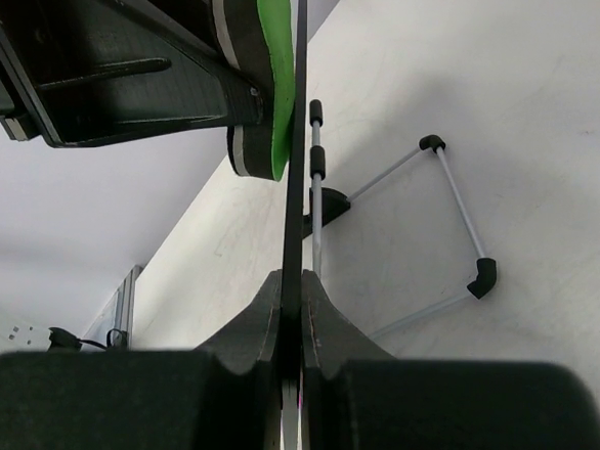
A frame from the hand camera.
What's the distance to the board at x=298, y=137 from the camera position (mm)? I'd say 154 millimetres.
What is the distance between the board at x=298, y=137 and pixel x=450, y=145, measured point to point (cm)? 22.3 centimetres
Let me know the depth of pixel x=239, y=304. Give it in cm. Roughly 46.7 centimetres from the viewpoint.
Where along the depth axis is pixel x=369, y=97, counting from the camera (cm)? 47.9 centimetres, roughly.
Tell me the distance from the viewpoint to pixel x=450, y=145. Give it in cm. It's roughly 33.6 centimetres from the lens.
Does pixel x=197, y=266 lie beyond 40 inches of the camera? no
